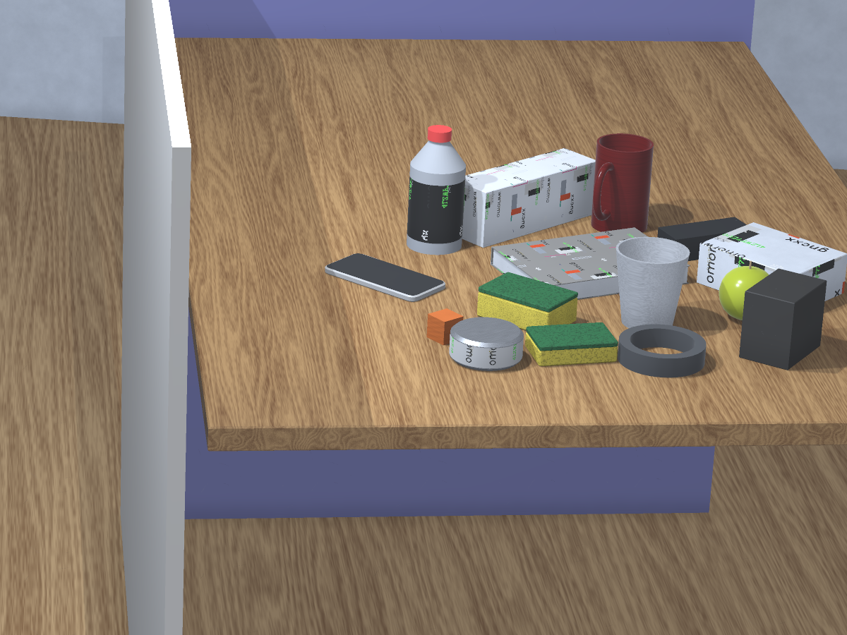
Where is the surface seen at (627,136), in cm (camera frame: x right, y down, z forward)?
(26.4, -23.4, 402.4)

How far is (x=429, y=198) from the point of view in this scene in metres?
3.882

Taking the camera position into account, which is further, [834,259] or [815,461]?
[815,461]

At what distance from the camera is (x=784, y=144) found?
14.308 ft

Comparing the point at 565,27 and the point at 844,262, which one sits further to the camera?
the point at 565,27

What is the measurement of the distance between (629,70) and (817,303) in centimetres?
106.1

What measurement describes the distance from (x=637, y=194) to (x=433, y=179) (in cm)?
28.6

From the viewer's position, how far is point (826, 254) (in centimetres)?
382.6

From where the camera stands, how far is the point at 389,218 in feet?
13.195

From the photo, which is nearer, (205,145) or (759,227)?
(759,227)

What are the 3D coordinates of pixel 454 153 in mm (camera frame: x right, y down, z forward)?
(38, -205, 3885)

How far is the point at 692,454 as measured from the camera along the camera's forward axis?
16.626ft

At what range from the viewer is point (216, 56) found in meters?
4.616

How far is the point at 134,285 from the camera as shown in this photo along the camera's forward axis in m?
4.353

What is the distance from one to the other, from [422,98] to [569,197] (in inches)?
20.35

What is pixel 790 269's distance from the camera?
12.382 feet

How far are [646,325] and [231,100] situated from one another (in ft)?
3.237
